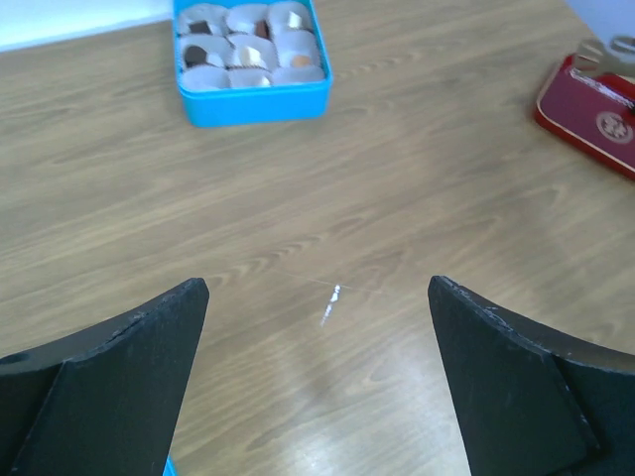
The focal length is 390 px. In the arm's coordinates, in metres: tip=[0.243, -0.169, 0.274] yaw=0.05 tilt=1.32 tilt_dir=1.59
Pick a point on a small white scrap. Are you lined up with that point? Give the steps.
Small white scrap: at (335, 290)
Going straight down, the gripper lands at: (289, 369)
Gap right in the picture ≈ 0.049 m
Gap up in the picture ≈ 0.085 m
Picture right, in the arm's axes = (cos(yaw), sin(yaw)) = (cos(0.05), sin(0.05)) = (0.999, 0.050)
Picture up, in the arm's axes = (-sin(yaw), cos(yaw)) = (-0.050, 0.999)
Move = gap right * picture right + gap up * picture up = 0.049 * (0.999, 0.050) + 0.085 * (-0.050, 0.999) = (0.045, 0.087) m
Goal = tip + move = (0.243, -0.169) + (0.045, 0.087) = (0.288, -0.082) m
Length of the move = sqrt(0.045^2 + 0.087^2) = 0.098 m
Lined up (within 0.02 m)? 0.098 >= 0.02, so no
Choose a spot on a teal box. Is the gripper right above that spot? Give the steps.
Teal box: at (219, 108)
Going straight down, the gripper lands at: (289, 369)
Gap right in the picture ≈ -0.093 m
Gap up in the picture ≈ 0.295 m
Picture right, in the arm's axes = (cos(yaw), sin(yaw)) = (cos(0.05), sin(0.05)) = (0.999, 0.050)
Picture up, in the arm's axes = (-sin(yaw), cos(yaw)) = (-0.050, 0.999)
Move = gap right * picture right + gap up * picture up = -0.093 * (0.999, 0.050) + 0.295 * (-0.050, 0.999) = (-0.108, 0.290) m
Goal = tip + move = (0.243, -0.169) + (-0.108, 0.290) = (0.135, 0.121) m
Length of the move = sqrt((-0.108)^2 + 0.290^2) = 0.309 m
Lined up (within 0.02 m)? 0.309 >= 0.02, so no
